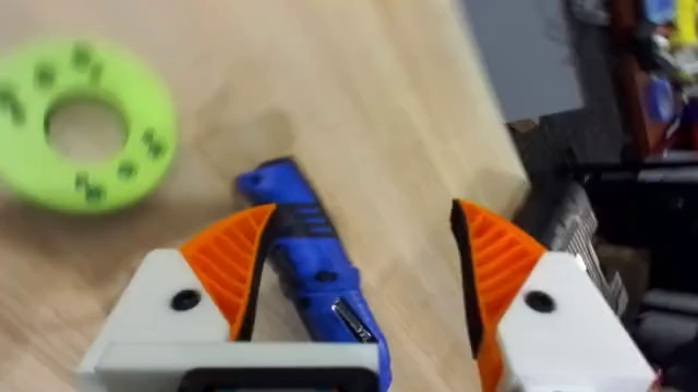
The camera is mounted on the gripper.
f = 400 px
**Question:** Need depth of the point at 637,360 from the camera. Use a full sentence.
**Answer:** Measured from the camera, the point at 637,360 is 10.7 centimetres away.

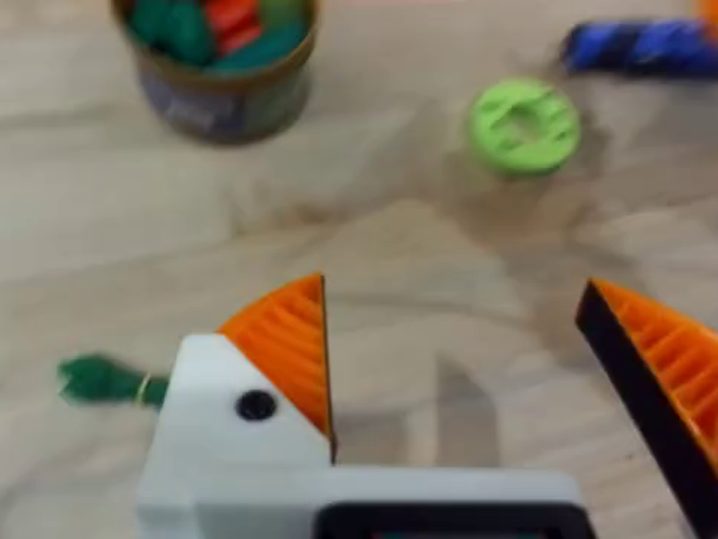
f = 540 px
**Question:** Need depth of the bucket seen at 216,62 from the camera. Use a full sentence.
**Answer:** Measured from the camera, the bucket seen at 216,62 is 37.2 centimetres away.

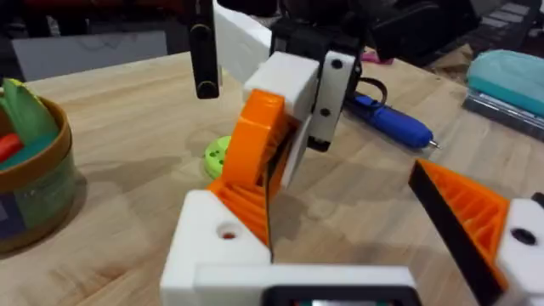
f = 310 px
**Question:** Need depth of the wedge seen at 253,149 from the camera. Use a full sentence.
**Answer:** Measured from the camera, the wedge seen at 253,149 is 14.0 centimetres away.

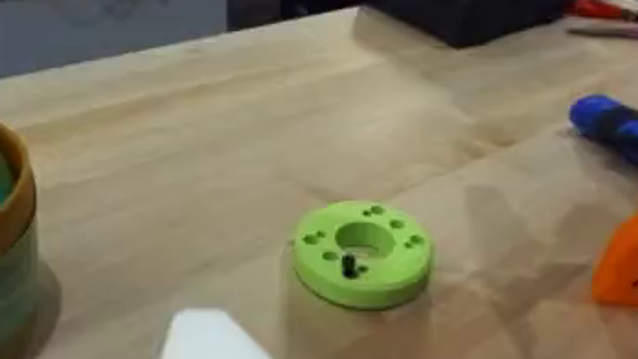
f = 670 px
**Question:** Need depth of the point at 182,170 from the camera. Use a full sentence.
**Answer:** Measured from the camera, the point at 182,170 is 50.9 centimetres away.

